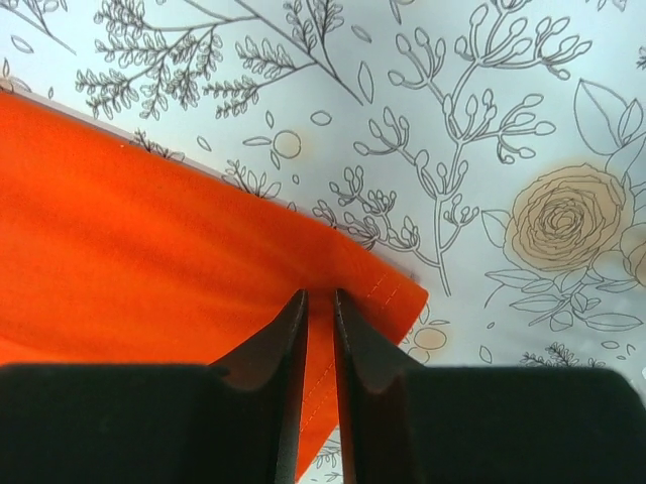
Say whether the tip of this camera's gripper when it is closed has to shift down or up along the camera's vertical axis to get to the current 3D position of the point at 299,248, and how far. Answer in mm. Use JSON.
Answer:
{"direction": "up", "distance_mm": 18}

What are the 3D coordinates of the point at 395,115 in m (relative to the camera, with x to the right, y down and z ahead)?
(0.022, -0.040, 0.122)

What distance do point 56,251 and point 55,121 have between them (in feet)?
0.156

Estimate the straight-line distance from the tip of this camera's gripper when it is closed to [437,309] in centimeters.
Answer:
4.6

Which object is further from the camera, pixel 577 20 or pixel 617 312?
pixel 617 312

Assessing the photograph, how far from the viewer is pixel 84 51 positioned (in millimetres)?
121

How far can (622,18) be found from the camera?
0.106 m

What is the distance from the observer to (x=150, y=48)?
0.390 ft

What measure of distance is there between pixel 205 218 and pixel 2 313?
3.81 inches

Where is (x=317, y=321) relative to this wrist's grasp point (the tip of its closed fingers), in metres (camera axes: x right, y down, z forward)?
(-0.001, 0.010, 0.004)

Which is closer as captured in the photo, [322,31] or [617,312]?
[322,31]

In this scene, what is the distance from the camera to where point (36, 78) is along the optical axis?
125 mm

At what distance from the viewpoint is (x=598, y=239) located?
135 millimetres

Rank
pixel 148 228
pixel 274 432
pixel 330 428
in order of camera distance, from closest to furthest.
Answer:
pixel 274 432
pixel 148 228
pixel 330 428

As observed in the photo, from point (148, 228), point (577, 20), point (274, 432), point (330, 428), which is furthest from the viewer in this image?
point (330, 428)

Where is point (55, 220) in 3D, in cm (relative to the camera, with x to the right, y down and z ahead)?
(-9.7, -0.9, 14.2)

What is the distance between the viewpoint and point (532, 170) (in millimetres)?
126

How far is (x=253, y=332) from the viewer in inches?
6.21

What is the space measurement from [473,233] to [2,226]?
0.556 feet

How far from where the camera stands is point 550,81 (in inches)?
4.49

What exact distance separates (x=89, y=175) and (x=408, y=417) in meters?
0.139

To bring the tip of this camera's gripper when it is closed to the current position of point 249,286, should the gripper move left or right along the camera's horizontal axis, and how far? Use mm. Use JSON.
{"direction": "left", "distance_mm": 26}

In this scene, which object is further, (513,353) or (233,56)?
(513,353)

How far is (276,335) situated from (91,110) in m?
0.098

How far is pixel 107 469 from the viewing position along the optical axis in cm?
2.9

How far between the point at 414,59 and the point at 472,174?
1.59 inches

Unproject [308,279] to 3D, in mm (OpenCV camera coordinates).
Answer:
(-6, 12, 148)
